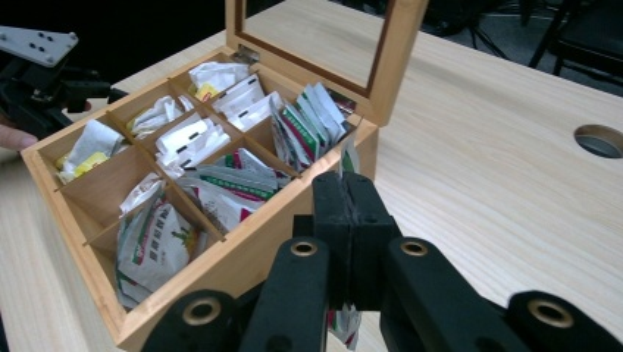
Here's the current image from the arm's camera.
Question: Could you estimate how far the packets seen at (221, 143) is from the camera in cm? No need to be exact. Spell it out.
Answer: Twenty-seven centimetres

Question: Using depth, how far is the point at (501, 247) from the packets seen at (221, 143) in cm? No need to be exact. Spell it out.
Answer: Twenty-five centimetres

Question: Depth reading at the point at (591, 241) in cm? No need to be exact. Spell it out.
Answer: Twenty-six centimetres

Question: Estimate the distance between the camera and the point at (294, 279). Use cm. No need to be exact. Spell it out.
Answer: Six centimetres

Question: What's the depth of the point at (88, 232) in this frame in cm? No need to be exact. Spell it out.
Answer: Twenty-four centimetres

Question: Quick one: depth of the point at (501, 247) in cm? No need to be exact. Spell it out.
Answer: Twenty-six centimetres

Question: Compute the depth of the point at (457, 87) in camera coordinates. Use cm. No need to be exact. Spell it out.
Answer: Forty centimetres

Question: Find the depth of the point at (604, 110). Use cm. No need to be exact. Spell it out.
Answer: Thirty-five centimetres

